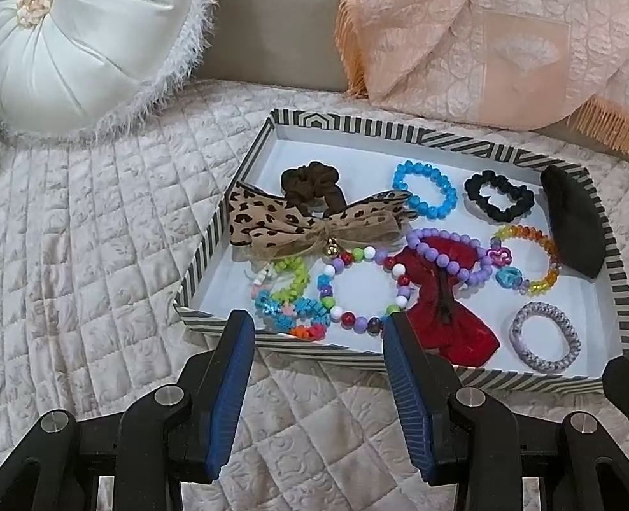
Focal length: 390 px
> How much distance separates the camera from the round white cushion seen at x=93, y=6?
31.0 cm
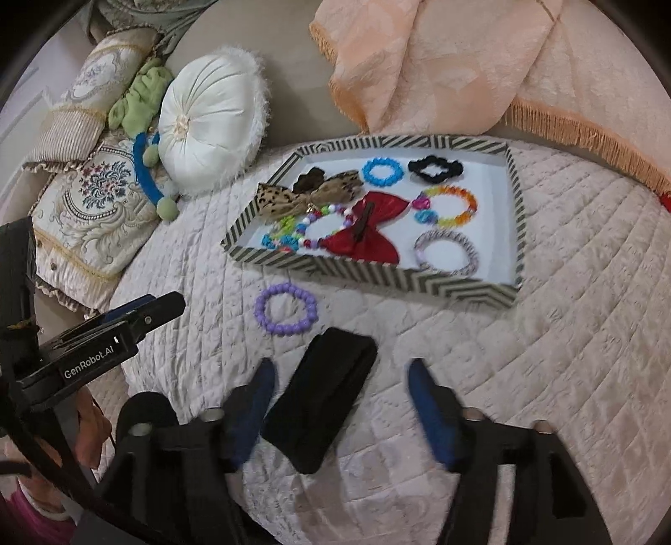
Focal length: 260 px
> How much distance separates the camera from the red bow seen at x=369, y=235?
25.0 cm
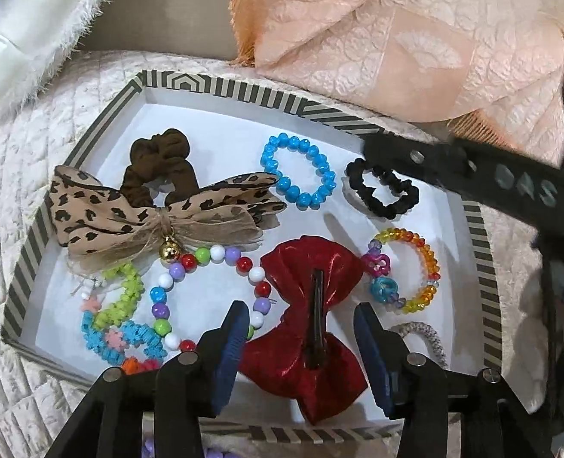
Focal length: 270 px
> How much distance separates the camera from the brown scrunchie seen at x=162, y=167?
15.4 cm
